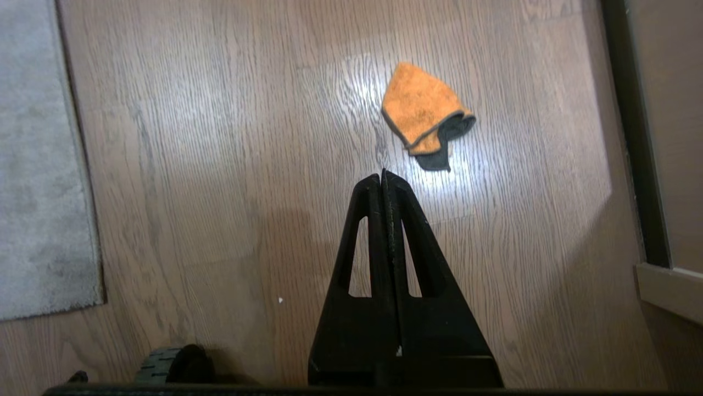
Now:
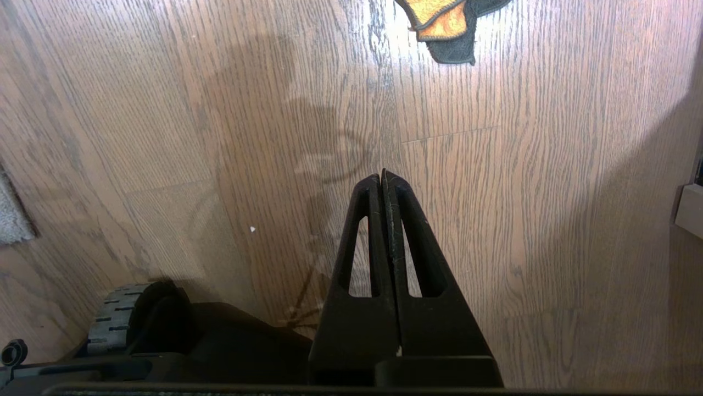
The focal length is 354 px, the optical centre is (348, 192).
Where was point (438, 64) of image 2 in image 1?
[425, 171]
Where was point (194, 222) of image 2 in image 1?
[233, 292]
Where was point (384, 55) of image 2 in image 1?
[386, 165]
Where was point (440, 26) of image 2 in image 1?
[422, 145]
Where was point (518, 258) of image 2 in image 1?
[510, 333]
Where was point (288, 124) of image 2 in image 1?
[316, 213]
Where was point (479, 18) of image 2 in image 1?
[449, 142]
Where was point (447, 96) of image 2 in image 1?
[433, 193]
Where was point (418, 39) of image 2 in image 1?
[409, 155]
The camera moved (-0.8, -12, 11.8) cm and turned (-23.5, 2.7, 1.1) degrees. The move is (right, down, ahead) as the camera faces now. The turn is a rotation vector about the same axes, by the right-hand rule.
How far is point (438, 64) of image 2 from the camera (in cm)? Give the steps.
In image 1: (425, 171)
Lens distortion: small
With the camera's turn undone = (425, 171) rotated by (23.5, -2.7, -1.1) degrees = (414, 12)
Shift in y = 12 − 64 = -52 px
Pixels from centre = 12 − 192 = -180 px
Depth = (focal length × move down − pixels from centre × move ahead) ÷ shift = (354 × (-12) − (-180) × 11.8) ÷ (-52) = (-4248 − (-2124)) ÷ (-52) = -2124 ÷ (-52) = 40.8 cm
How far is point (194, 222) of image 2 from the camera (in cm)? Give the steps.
In image 1: (233, 292)
Lens distortion: small
With the camera's turn undone = (233, 292) rotated by (23.5, -2.7, -1.1) degrees = (218, 147)
Shift in y = 147 − 222 = -75 px
Pixels from centre = 147 − 192 = -45 px
Depth = (focal length × move down − pixels from centre × move ahead) ÷ shift = (354 × (-12) − (-45) × 11.8) ÷ (-75) = (-4248 − (-531)) ÷ (-75) = -3717 ÷ (-75) = 49.6 cm
